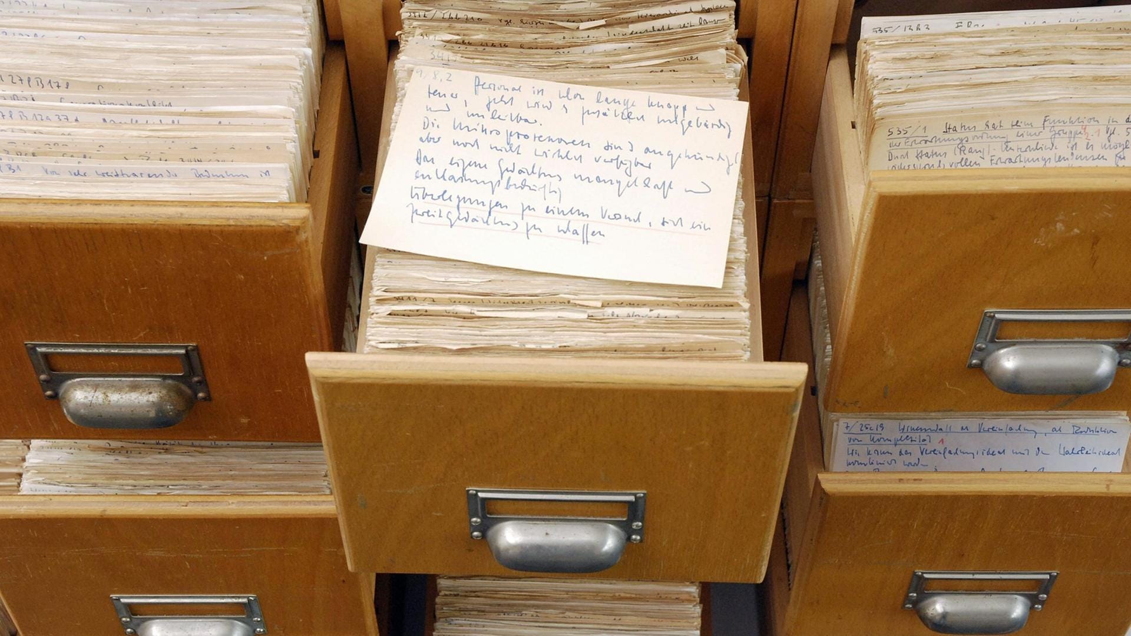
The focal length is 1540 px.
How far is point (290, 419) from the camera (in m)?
0.682
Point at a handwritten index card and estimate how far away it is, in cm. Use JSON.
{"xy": [562, 179], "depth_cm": 67.2}
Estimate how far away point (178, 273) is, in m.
0.614
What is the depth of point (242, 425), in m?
0.685
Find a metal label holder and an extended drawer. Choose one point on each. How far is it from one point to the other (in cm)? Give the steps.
Metal label holder: pixel (122, 387), depth ≈ 66.0 cm
Extended drawer: pixel (558, 457), depth ≈ 61.1 cm
Offset across the image ≈ 18.9 cm
Depth offset = 66.0 - 61.1 = 4.9 cm
Distance = √(offset across the image² + depth offset²) = √(18.9² + 4.9²) = 19.5 cm
